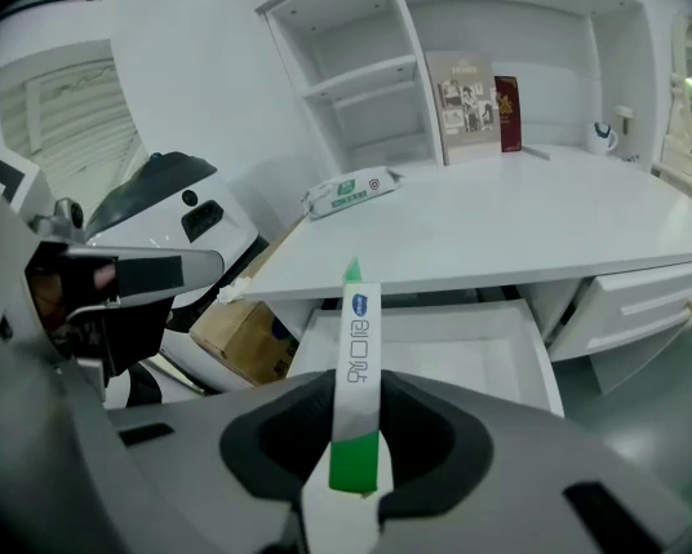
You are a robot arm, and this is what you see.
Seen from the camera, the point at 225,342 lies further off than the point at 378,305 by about 0.200 meters.
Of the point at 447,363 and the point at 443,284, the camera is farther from the point at 447,363.
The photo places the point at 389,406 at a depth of 0.088 meters.
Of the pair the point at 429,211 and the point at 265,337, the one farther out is the point at 265,337.
